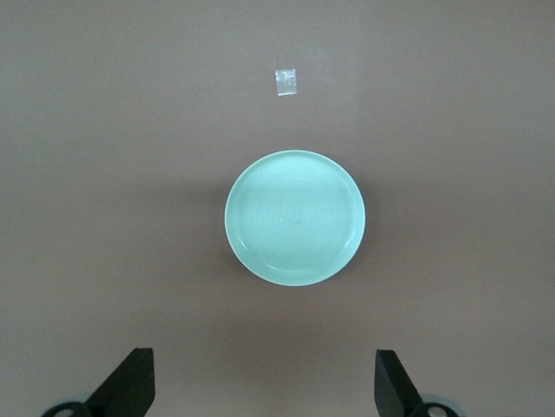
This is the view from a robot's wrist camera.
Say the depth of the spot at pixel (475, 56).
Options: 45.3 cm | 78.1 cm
45.3 cm
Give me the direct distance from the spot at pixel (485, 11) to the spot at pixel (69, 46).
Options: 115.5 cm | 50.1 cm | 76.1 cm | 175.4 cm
50.1 cm
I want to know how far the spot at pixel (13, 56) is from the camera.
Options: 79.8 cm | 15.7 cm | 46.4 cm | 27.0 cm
46.4 cm
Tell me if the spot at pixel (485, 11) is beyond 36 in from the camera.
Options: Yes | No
No
